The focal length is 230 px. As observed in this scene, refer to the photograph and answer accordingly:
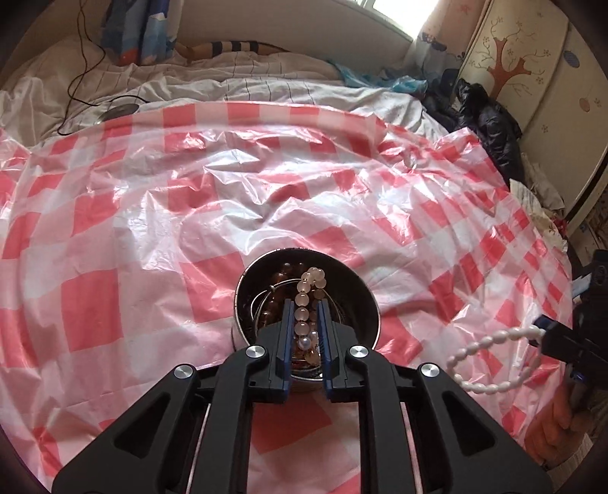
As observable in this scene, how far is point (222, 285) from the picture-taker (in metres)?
0.18

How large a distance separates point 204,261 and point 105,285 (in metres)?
0.09

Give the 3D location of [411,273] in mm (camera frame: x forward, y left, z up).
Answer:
(234, -119, -28)

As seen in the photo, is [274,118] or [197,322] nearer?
[197,322]

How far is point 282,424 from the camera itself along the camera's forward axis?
12.3 cm

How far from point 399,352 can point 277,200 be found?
0.667 feet

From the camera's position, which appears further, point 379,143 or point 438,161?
point 438,161

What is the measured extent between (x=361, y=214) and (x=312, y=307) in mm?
174

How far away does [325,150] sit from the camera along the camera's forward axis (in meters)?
0.37

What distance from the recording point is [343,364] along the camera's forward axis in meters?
0.07

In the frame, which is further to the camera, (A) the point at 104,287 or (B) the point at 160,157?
(B) the point at 160,157

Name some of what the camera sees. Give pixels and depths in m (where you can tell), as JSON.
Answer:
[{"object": "dark disc", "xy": [118, 110]}, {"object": "pink checked sheet", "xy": [152, 228], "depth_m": 0.174}, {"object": "round metal tin", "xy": [365, 300], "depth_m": 0.164}, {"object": "white oval-bead bracelet", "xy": [490, 350]}, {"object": "pale pink bead bracelet", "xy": [310, 283]}]

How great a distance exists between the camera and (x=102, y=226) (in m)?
0.15

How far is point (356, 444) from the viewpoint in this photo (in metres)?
0.12

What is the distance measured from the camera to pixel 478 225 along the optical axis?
36.2 centimetres

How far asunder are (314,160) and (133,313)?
314 millimetres

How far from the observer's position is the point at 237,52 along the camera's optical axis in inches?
21.99

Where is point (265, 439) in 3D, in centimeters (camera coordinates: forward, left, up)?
(11.4, 2.4, -12.6)
